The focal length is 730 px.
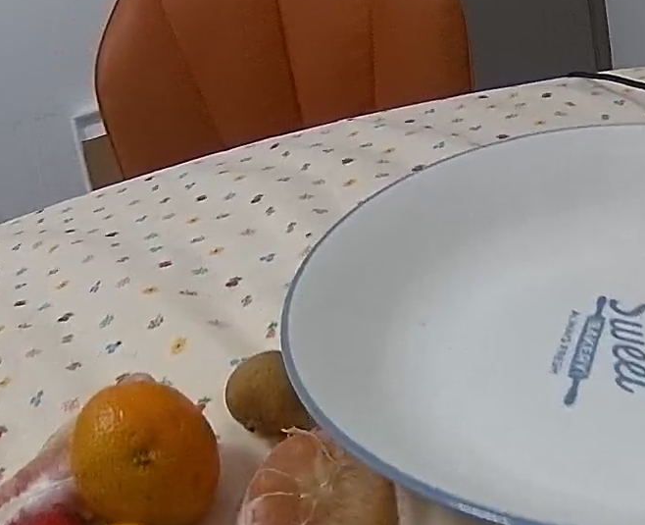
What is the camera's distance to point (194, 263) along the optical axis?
35.5 cm

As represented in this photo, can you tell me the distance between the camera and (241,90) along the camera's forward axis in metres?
0.967

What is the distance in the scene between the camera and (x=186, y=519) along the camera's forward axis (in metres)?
0.187

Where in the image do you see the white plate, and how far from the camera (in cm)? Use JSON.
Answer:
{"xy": [443, 290], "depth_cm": 25.2}

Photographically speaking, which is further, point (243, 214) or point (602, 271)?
point (243, 214)

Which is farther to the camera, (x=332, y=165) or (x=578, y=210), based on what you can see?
(x=332, y=165)

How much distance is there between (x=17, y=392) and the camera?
28.9 cm

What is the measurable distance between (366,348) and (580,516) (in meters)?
0.084

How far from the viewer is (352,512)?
0.138 m

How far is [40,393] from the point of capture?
281 millimetres

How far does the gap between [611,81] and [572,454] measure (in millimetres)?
302

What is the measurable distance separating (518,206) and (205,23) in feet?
2.511

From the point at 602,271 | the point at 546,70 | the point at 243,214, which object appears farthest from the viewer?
the point at 546,70

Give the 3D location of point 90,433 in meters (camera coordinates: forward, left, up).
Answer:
(0.189, 0.063, -0.045)

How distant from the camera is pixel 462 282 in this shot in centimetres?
25.6

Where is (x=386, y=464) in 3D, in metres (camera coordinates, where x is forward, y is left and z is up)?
(0.132, -0.012, -0.037)

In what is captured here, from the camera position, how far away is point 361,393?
0.194 metres

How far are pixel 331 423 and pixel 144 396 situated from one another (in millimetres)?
66
